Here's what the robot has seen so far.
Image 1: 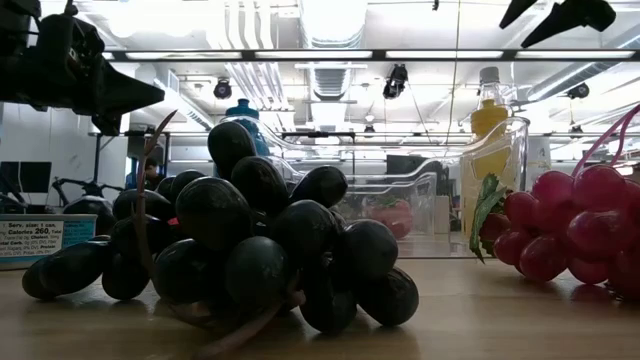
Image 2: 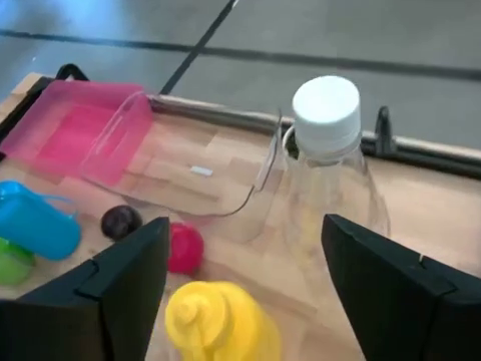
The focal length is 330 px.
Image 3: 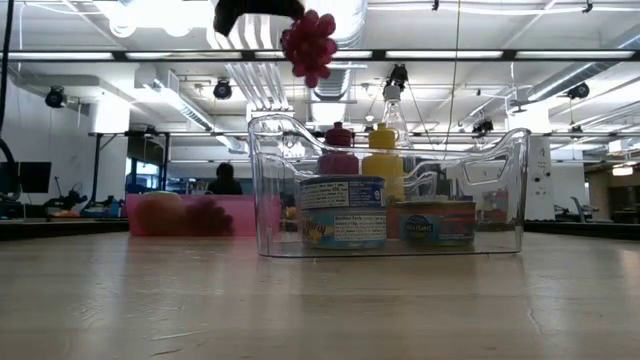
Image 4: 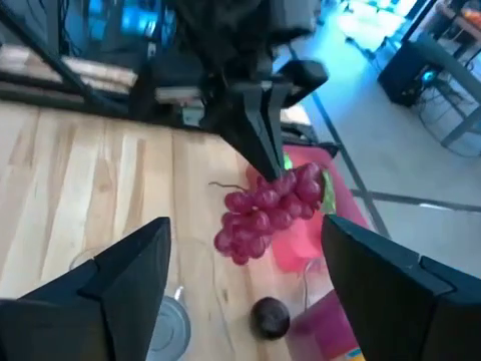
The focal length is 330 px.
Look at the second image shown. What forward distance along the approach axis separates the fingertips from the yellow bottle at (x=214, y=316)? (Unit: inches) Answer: Something like 3.1 in.
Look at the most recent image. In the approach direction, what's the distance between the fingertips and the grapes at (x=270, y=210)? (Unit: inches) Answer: About 5.5 in along the axis.
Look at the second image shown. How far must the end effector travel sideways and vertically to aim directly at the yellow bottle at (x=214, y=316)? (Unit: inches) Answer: Jog 0.6 in to the left and 4.4 in down.
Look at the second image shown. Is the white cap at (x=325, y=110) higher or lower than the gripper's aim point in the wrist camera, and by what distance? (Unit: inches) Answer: It's 1.3 in up.
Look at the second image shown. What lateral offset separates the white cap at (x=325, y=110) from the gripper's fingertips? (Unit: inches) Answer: 1.4 in to the right.
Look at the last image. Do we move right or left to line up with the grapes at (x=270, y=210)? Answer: Right, as far as I can tell.
